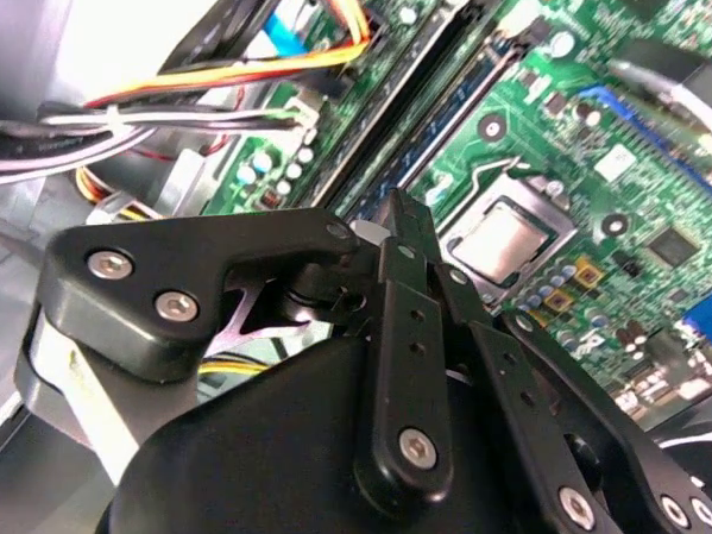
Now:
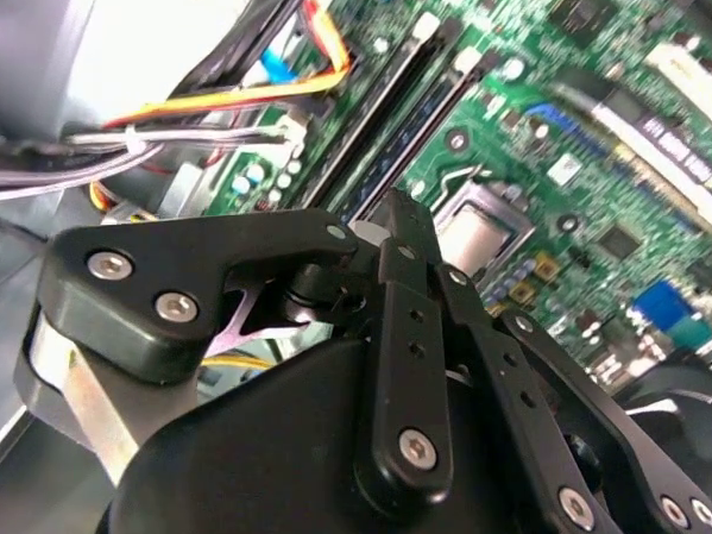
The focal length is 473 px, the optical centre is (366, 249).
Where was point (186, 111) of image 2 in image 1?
[178, 88]
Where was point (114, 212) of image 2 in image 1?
[106, 202]
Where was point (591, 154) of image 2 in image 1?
[647, 146]
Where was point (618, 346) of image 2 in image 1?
[665, 362]
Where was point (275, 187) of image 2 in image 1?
[284, 178]
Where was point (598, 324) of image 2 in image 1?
[644, 337]
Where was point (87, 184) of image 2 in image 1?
[72, 171]
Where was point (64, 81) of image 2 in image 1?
[53, 57]
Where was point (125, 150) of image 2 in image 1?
[109, 133]
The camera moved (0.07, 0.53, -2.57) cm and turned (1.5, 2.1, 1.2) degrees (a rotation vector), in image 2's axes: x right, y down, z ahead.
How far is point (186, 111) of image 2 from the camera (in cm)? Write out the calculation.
In image 1: (178, 88)
Lens distortion: small
Corrected for the turn = (178, 88) rotated by (-1.5, -2.1, -1.2) degrees = (156, 103)
Parallax in x = 156 - 186 = -30 px
Pixels from centre = 156 - 366 = -210 px
Depth = (focal length * move right - pixels from centre * move ahead) / parallax = (473 * 0.07 - (-210) * (-2.57)) / (-30) = (33.11 - 539.7) / (-30) = -506.59 / (-30) = 16.9 cm
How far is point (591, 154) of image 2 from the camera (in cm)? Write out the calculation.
In image 1: (647, 146)
Lens distortion: small
Corrected for the turn = (647, 146) rotated by (-1.5, -2.1, -1.2) degrees = (621, 155)
Parallax in x = 621 - 591 = 30 px
Pixels from centre = 621 - 366 = 255 px
Depth = (focal length * move right - pixels from centre * move ahead) / parallax = (473 * 0.07 - 255 * (-2.57)) / 30 = (33.11 - (-655.35)) / 30 = 688.46 / 30 = 22.9 cm
